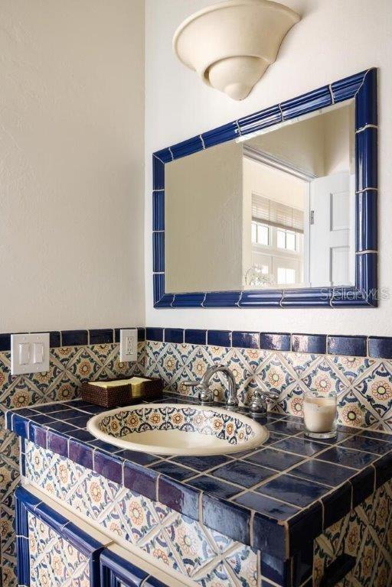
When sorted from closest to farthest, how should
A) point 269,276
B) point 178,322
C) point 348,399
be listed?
point 348,399
point 269,276
point 178,322

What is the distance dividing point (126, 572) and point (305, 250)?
87 cm

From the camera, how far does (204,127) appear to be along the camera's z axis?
149 cm

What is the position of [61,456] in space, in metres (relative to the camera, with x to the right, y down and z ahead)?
(-0.34, 0.41, 1.10)

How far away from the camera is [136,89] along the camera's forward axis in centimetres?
169

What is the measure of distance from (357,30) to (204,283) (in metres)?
0.82

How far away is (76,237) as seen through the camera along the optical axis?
4.87 feet

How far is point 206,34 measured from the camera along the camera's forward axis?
121 centimetres

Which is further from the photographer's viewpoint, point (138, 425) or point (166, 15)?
point (166, 15)

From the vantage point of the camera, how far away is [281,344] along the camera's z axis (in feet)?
4.08

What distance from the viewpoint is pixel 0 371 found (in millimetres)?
1280

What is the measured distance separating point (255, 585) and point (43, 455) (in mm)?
702

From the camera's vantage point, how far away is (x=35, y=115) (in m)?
1.38

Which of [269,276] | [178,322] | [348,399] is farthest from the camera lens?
[178,322]

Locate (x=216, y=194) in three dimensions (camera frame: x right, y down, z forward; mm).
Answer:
(67, -326, 1442)

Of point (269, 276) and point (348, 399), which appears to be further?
point (269, 276)

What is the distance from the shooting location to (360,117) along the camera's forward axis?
108 centimetres

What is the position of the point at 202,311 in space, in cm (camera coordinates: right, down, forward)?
(2, 6, 149)

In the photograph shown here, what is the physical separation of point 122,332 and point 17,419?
48cm

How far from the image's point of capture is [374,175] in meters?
1.06

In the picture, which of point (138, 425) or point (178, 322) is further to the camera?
point (178, 322)

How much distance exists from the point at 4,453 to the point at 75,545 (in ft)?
1.35

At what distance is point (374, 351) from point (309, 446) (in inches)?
11.2
